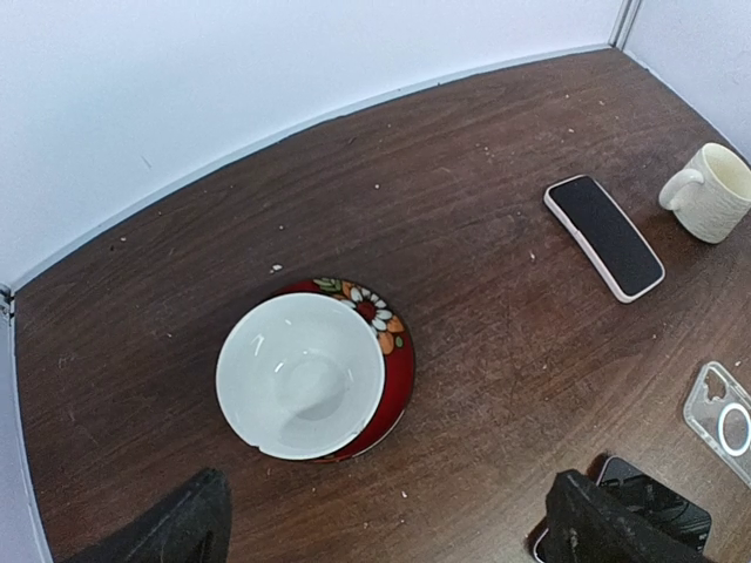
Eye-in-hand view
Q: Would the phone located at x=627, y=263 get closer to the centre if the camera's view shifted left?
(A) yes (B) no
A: (B) no
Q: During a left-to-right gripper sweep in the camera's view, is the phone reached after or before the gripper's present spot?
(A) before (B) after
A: (B) after
